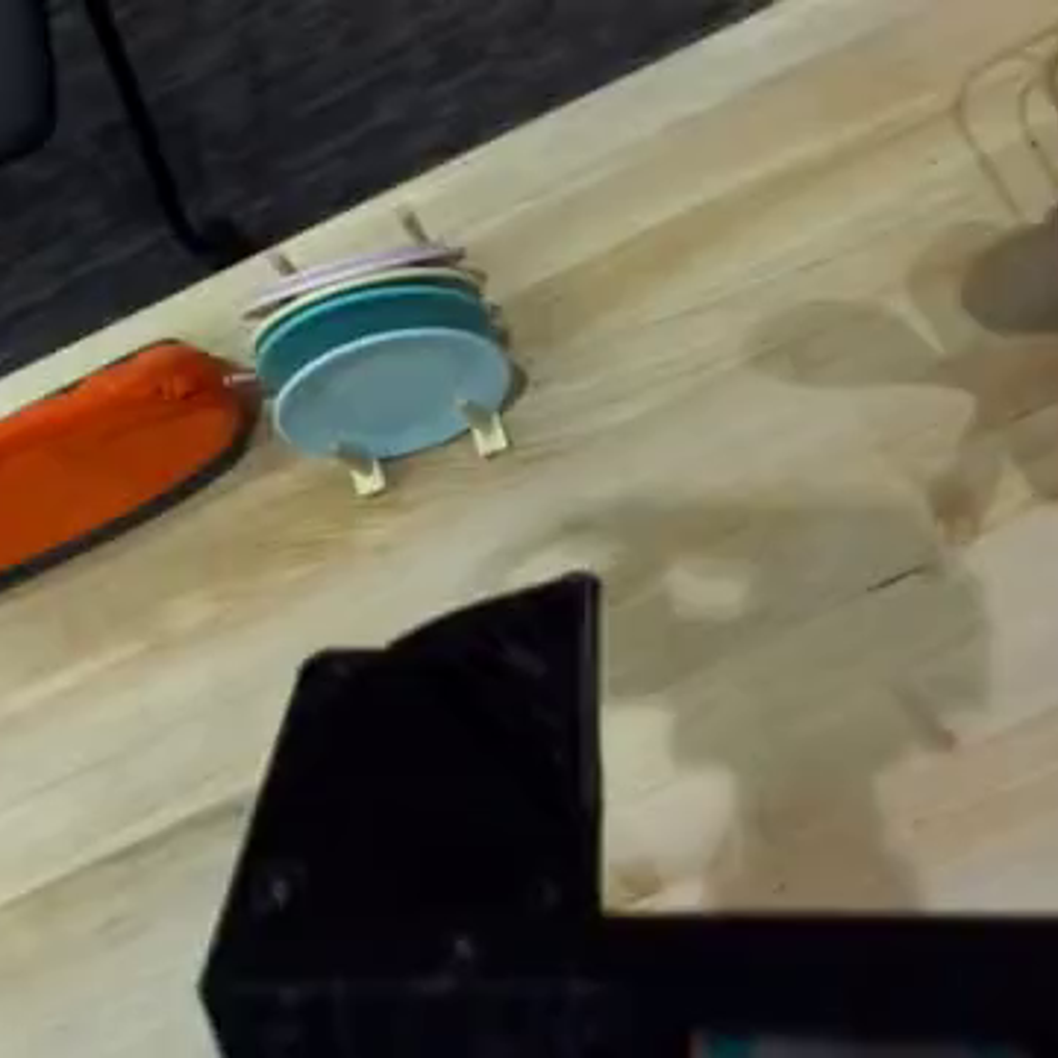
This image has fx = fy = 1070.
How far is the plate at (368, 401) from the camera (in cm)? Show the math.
Real size ≈ 11.4 cm
Opposite edges: (275, 411), (511, 377)
Apparent size = √((511 - 275)² + (411 - 377)²) = 238 px
Distance = focal length · real size / apparent size = 1070 · 11.4 / 238 = 51.3 cm
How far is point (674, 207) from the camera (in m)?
0.591
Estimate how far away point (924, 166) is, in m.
0.583
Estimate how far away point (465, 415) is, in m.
0.542
